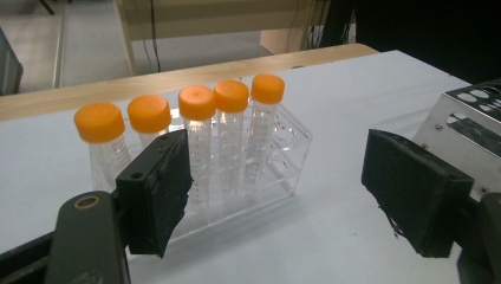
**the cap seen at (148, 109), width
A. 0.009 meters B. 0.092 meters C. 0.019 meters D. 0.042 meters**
C.

